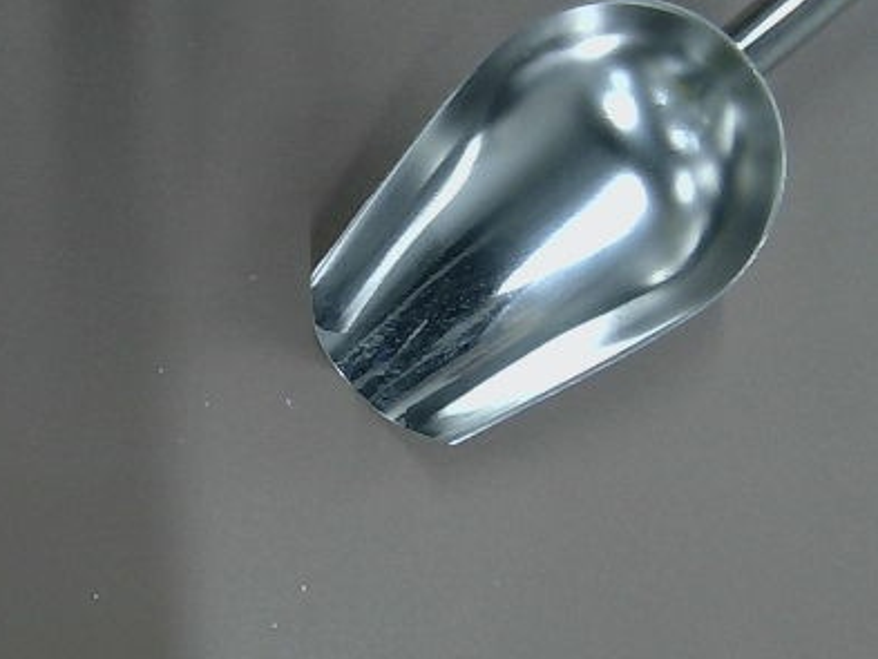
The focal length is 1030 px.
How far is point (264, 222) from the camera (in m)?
0.340
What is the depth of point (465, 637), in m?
0.350
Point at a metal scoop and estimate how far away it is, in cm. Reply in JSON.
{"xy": [552, 211], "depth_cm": 31.3}
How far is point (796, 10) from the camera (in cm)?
29.1
